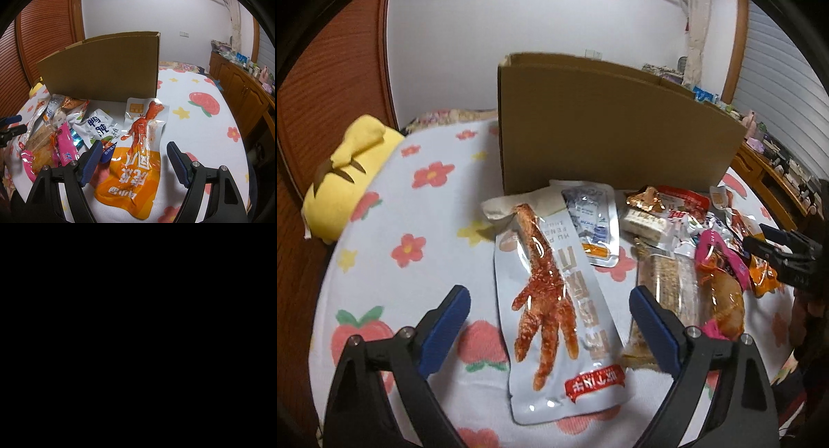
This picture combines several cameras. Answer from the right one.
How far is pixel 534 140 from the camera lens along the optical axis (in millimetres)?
163

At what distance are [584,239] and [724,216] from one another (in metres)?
0.205

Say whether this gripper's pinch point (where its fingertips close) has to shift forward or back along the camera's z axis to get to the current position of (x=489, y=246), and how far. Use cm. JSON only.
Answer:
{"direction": "forward", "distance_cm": 3.2}

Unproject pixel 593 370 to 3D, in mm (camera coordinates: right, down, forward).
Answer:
(25, 83, 103)

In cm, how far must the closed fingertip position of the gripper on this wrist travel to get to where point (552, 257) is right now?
2.1

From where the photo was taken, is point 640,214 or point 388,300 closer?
point 388,300

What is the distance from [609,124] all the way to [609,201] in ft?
0.234

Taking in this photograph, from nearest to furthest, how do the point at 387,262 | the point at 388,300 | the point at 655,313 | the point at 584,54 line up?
the point at 655,313
the point at 388,300
the point at 387,262
the point at 584,54

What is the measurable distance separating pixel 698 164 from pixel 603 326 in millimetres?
219

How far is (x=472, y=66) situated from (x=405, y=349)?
2081 mm

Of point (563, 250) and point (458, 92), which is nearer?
point (563, 250)

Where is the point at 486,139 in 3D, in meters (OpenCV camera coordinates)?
(-0.094, -0.133, 0.284)

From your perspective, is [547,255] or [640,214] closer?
[547,255]

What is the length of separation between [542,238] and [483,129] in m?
0.256

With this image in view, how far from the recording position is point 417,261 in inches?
5.75

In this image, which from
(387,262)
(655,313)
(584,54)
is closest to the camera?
(655,313)

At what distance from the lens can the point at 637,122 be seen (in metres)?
0.156

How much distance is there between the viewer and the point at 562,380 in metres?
0.097

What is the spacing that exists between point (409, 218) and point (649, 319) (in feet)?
0.689

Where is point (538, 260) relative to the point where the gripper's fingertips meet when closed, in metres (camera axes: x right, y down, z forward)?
(-0.007, -0.014, 0.012)

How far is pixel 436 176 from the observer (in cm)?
21.9

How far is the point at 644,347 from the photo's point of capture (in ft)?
0.366

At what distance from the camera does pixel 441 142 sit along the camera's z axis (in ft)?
0.904

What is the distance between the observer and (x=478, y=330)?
12.0 centimetres

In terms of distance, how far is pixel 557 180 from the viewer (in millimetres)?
195

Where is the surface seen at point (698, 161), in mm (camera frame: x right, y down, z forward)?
(177, -82, 199)

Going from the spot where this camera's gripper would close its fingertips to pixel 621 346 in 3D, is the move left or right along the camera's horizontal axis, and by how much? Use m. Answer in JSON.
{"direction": "right", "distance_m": 0.046}
